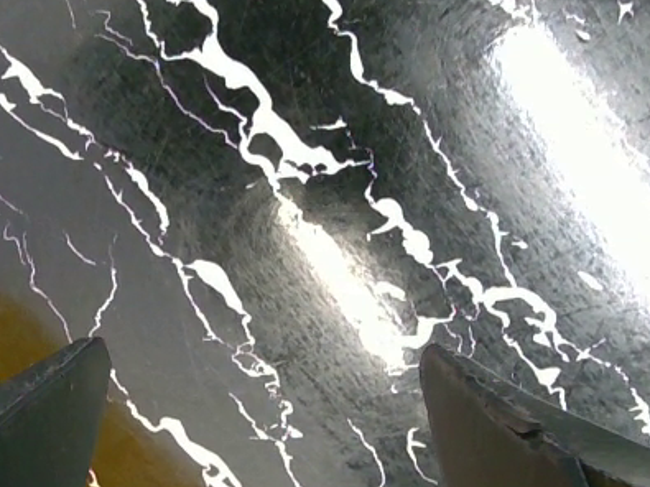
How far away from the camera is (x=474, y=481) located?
114mm

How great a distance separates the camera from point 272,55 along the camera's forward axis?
215 mm

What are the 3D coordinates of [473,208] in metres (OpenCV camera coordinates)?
(0.050, -0.012, 0.226)

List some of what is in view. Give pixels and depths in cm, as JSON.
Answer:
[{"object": "table", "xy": [320, 120], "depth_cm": 22.1}]

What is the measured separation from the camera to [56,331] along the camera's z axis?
25.4 cm

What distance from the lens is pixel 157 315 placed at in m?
0.25

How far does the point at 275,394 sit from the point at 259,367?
1.3 centimetres

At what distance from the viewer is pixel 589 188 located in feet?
0.73

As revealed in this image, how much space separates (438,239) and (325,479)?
113mm

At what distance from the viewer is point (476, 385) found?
0.12m

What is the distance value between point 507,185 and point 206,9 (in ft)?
0.38

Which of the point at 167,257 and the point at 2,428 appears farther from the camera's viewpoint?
the point at 167,257

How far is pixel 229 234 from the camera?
0.24m

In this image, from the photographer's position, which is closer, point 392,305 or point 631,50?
point 631,50

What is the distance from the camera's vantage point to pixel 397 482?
26.3 cm

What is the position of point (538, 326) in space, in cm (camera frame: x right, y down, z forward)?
(7.7, 3.0, 23.7)

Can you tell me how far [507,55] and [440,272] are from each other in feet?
0.25

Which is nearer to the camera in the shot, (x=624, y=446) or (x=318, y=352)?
(x=624, y=446)
